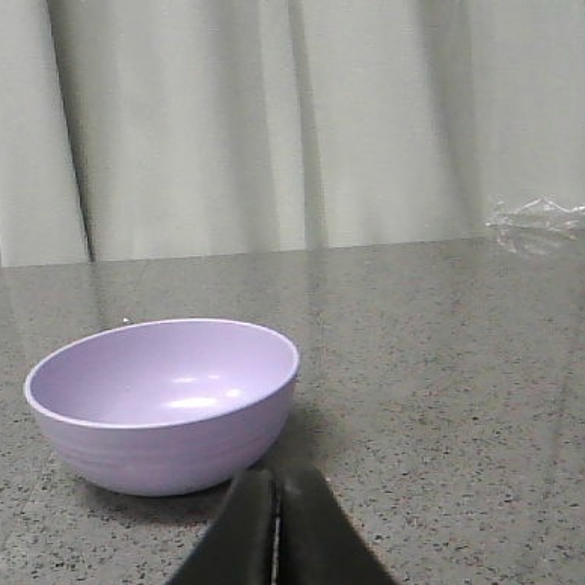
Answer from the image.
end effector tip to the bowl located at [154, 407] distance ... 12.1 inches
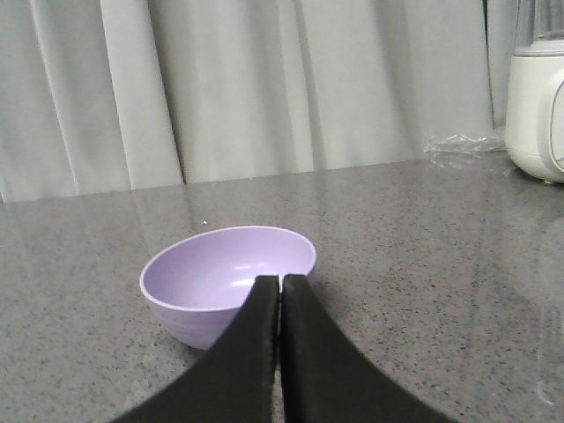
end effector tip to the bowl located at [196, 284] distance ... 10.6 inches
